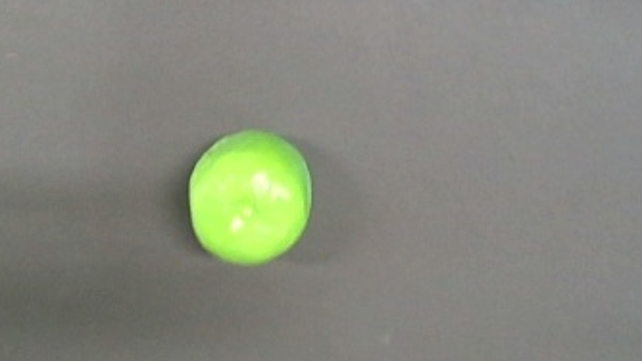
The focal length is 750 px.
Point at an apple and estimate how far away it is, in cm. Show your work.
Pixel: (252, 196)
Opposite edges: (249, 131), (249, 265)
Apparent size = 265 - 131 = 134 px
True size ≈ 7.9 cm
Distance = focal length × true size / apparent size = 750 × 7.9 / 134 = 44.2 cm
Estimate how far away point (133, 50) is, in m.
0.471
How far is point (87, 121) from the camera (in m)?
0.478
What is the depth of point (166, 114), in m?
0.477
